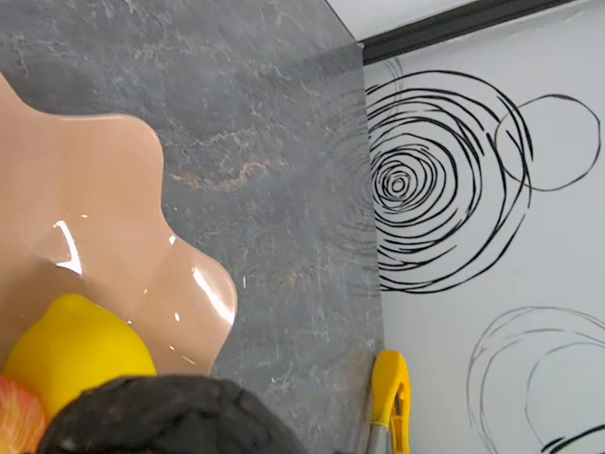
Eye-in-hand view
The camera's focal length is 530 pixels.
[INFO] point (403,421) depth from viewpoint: 0.65m
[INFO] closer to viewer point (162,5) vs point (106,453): point (106,453)
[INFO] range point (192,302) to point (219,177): 0.16m
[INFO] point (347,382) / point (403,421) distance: 0.10m
